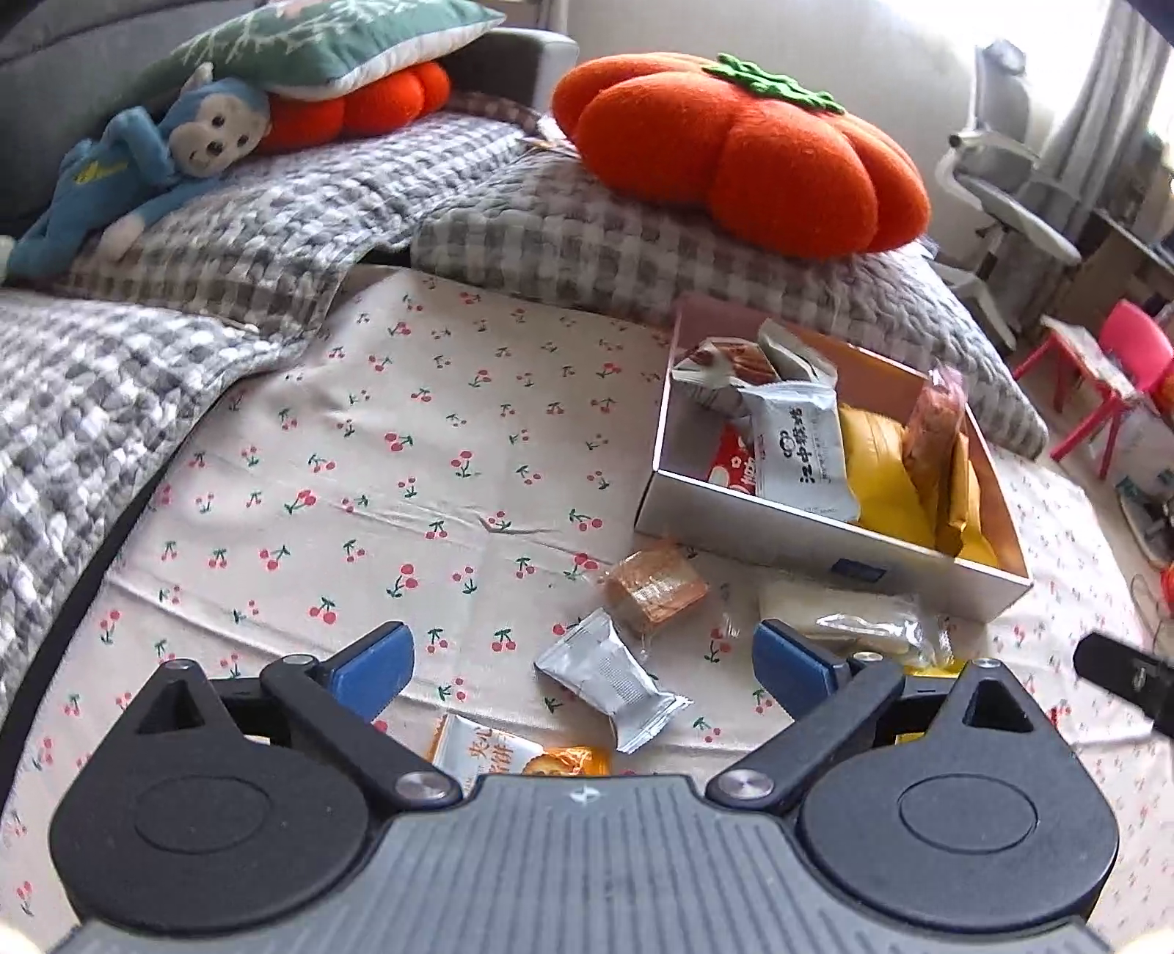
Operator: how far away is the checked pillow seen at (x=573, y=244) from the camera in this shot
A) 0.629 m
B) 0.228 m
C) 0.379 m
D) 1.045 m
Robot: C)
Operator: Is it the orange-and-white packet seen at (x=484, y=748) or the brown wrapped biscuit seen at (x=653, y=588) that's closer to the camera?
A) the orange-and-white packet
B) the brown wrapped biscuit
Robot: A)
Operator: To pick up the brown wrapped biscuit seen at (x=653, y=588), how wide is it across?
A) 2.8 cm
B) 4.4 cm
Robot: B)
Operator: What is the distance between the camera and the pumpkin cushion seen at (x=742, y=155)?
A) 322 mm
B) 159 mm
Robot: A)
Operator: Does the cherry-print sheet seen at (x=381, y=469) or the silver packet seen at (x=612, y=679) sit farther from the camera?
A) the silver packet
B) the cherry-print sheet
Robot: B)
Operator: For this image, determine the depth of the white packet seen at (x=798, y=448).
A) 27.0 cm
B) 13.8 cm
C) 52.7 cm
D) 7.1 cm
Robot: A)
